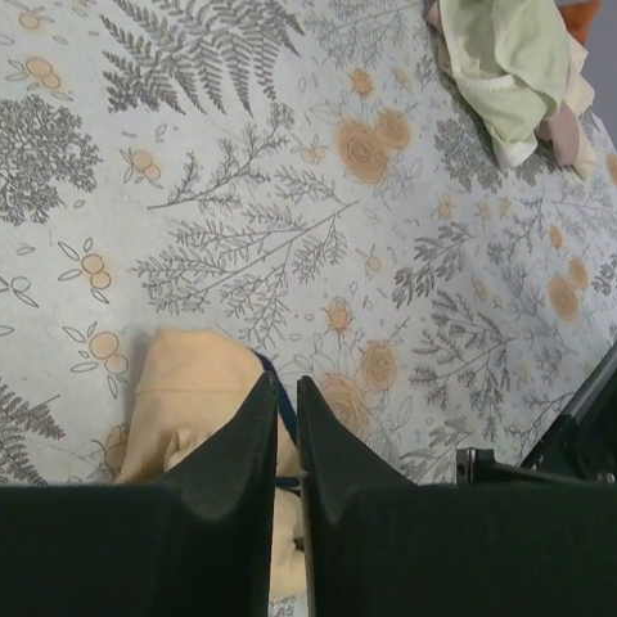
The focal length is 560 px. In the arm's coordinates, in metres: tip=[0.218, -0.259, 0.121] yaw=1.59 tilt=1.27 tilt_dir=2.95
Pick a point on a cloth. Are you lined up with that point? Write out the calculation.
Cloth: pixel (504, 35)
Going straight down, the gripper lands at: (168, 422)
Error right in the image ≈ 0.233 m
Error up in the image ≈ 0.309 m
Image right, in the arm's axes = (cos(yaw), sin(yaw)) = (cos(1.59), sin(1.59)) = (-0.019, 1.000)
Image up, in the arm's axes = (-sin(yaw), cos(yaw)) = (-1.000, -0.019)
Move = error right × image right + error up × image up = 0.233 × (-0.019, 1.000) + 0.309 × (-1.000, -0.019) = (-0.313, 0.227) m
Target = tip + move = (0.218, -0.259) + (-0.313, 0.227) = (-0.095, -0.032) m
Length of the move = √((-0.313)² + 0.227²) = 0.387 m
Lined up (within 0.02 m)? 0.387 ≥ 0.02, so no
